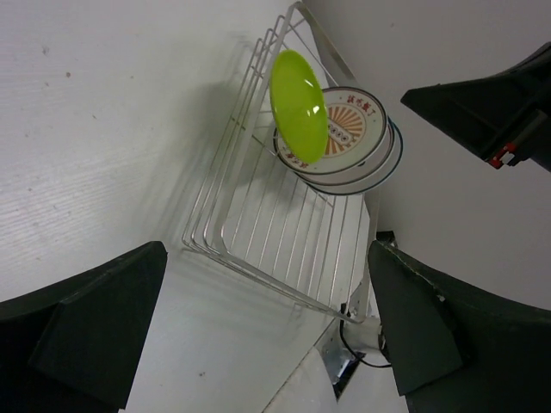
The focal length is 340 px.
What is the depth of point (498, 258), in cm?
74.5
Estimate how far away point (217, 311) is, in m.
0.44
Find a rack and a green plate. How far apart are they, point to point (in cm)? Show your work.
Rack: at (297, 240), depth ≈ 58.3 cm
Green plate: at (299, 109), depth ≈ 45.5 cm
Offset across the image ≈ 18.8 cm
Depth offset = 58.3 − 45.5 = 12.8 cm
Straight-line distance = √(offset across the image² + depth offset²) = √(18.8² + 12.8²) = 22.7 cm
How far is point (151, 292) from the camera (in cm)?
13.4
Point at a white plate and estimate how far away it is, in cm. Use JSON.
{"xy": [356, 115], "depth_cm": 53.2}
